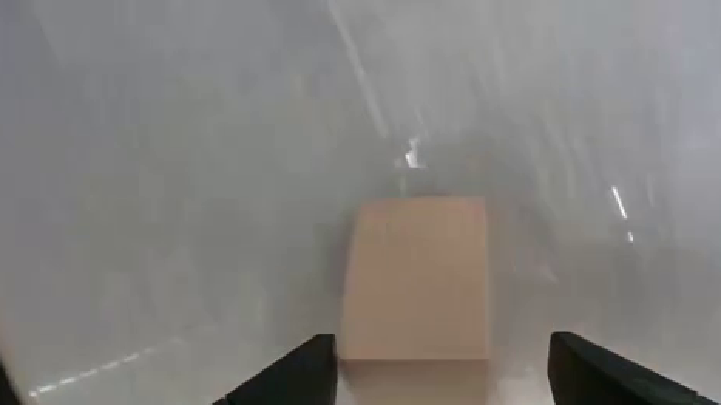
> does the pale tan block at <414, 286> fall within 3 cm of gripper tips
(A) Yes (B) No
(A) Yes
